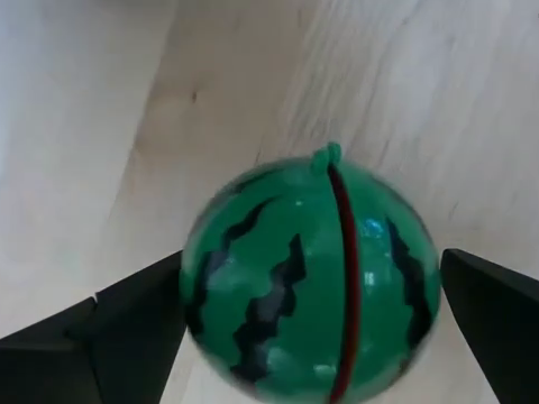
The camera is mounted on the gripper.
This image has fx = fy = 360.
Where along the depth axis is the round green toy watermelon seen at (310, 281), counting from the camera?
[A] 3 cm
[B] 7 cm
B
